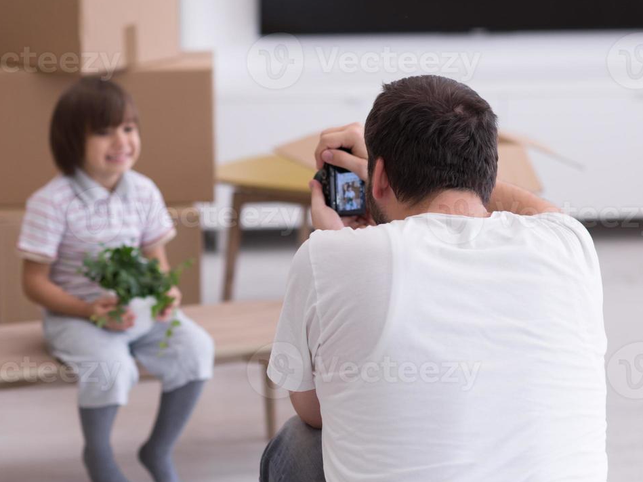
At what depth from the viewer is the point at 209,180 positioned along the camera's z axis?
3064mm

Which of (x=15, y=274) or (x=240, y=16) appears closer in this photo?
(x=15, y=274)

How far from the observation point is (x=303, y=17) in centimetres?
455

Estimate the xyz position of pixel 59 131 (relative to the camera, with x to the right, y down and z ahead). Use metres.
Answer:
(-0.56, -0.23, 2.52)

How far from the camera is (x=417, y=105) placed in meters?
1.42

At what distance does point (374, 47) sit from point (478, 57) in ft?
1.37

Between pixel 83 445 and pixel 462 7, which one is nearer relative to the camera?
pixel 83 445

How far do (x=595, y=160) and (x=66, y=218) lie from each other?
2.61 meters

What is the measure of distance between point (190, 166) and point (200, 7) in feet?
5.41

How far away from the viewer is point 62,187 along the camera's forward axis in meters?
2.51

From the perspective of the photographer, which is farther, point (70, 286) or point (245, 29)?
point (245, 29)

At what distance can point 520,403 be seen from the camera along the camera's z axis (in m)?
1.32

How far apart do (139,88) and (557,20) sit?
2294 mm

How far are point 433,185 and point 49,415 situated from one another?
5.94ft

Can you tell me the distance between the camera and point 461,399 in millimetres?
1297

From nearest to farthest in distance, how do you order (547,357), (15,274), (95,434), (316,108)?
(547,357), (95,434), (15,274), (316,108)

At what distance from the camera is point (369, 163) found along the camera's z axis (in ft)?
4.89

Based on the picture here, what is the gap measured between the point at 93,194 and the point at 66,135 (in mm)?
139

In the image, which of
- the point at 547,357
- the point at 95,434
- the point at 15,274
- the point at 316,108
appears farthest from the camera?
the point at 316,108

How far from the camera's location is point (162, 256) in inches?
103

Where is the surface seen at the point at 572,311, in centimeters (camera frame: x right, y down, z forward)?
(29, 8, 136)

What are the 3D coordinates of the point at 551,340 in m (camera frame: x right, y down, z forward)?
(0.26, 0.11, 1.34)

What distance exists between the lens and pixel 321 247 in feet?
4.42
